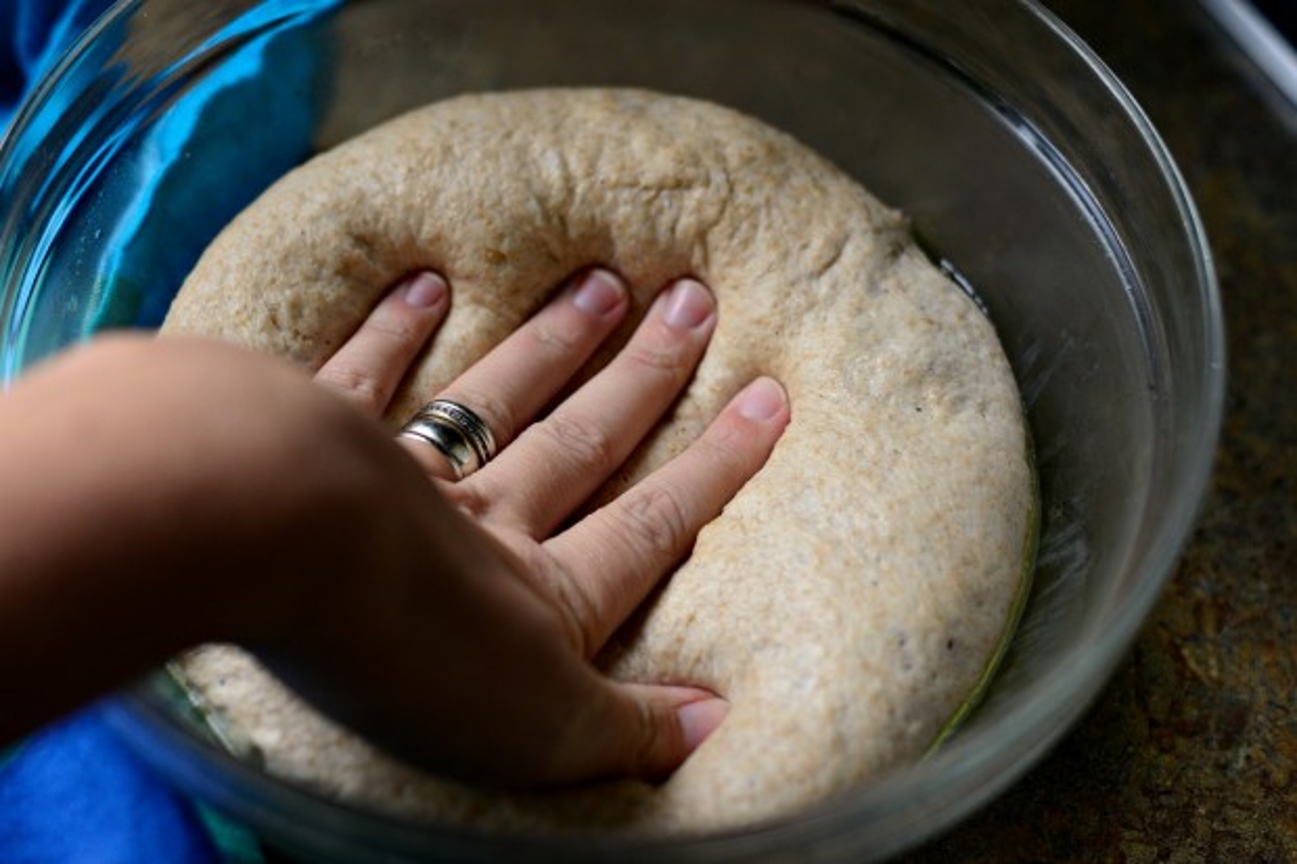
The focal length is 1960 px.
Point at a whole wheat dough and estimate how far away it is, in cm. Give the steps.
Pixel: (793, 549)
Opposite edges: (342, 147), (969, 687)
Size in pixels = √((969 - 342)² + (687 - 147)²) = 827 px
True size ≈ 20.5 cm
Distance from the camera = focal length · true size / size in pixels = 1960 · 20.5 / 827 = 48.6 cm
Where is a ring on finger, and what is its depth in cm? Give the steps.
Pixel: (452, 436)
Opposite edges: (415, 413), (492, 457)
Size in pixels = √((492 - 415)² + (457 - 413)²) = 89 px
True size ≈ 2.2 cm
Distance from the camera = focal length · true size / size in pixels = 1960 · 2.2 / 89 = 48.4 cm
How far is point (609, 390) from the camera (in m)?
0.488
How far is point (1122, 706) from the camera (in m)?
0.480
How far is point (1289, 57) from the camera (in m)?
0.611
